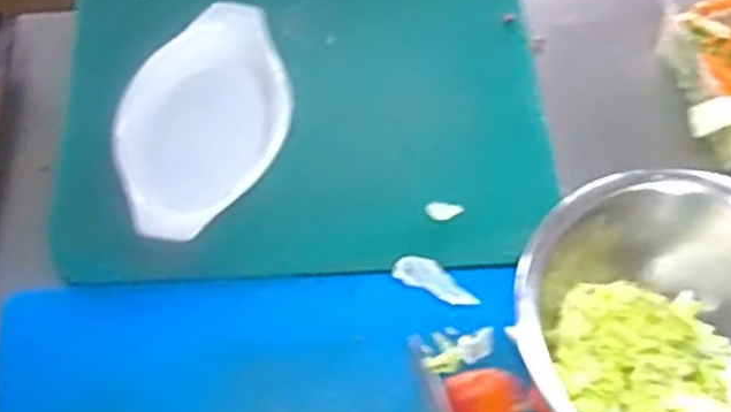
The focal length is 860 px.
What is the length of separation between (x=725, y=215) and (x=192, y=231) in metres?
0.350

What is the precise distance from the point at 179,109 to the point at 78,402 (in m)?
0.237

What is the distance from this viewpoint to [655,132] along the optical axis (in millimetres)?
739

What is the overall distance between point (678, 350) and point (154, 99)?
422mm

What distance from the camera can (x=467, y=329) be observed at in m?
0.619

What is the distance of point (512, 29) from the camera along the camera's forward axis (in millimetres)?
769

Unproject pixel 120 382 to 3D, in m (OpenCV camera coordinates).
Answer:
(-0.170, 0.122, 0.579)

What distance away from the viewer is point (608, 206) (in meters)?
0.553

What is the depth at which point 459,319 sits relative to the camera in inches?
24.53

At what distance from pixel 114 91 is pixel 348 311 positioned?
0.838 ft

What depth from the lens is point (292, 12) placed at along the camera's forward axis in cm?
75.1

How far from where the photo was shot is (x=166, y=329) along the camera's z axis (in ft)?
1.979

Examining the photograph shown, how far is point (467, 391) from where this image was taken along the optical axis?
58.2 centimetres

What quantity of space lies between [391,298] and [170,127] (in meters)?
0.214

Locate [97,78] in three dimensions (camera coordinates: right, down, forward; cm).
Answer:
(-21.6, -10.1, 68.5)

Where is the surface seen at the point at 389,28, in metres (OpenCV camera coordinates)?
(0.018, -0.152, 0.761)

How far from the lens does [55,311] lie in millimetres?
593

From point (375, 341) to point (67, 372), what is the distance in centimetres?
21.5
